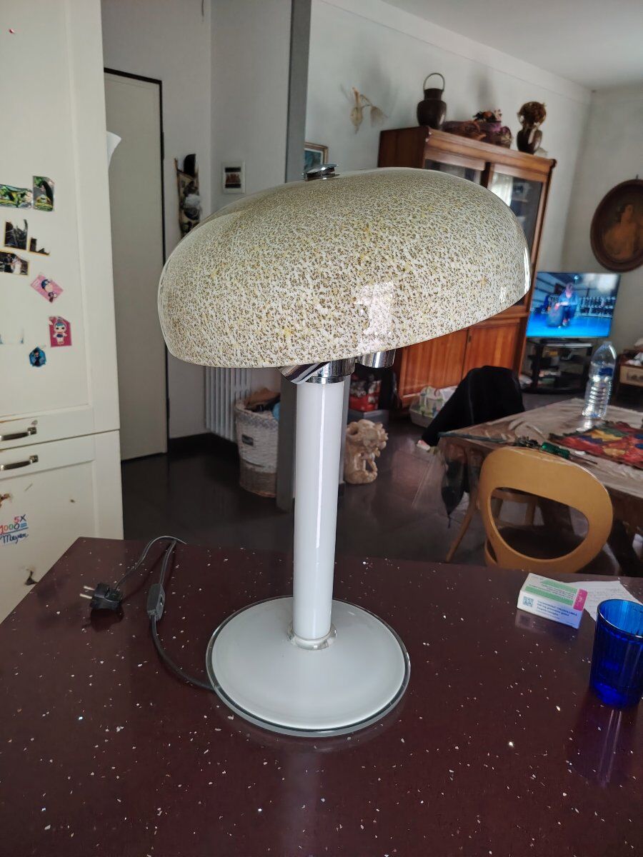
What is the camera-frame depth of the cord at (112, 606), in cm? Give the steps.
Opposite edges: (166, 535), (195, 688)
Physical span parallel to the image plane ≈ 20.2 cm
Span in pixels = sqrt((195 - 166)^2 + (688 - 535)^2) = 156 px
Focal length ≈ 590 px
Depth = focal length * physical span / span in pixels = 590 * 20.2 / 156 = 76.4 cm
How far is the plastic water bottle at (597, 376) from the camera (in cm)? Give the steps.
Opposite edges: (607, 341), (593, 420)
Physical span parallel to the image plane ≈ 32.2 cm
Span in pixels = sqrt((607 - 593)^2 + (420 - 341)^2) = 80 px
Depth = focal length * physical span / span in pixels = 590 * 32.2 / 80 = 237.5 cm
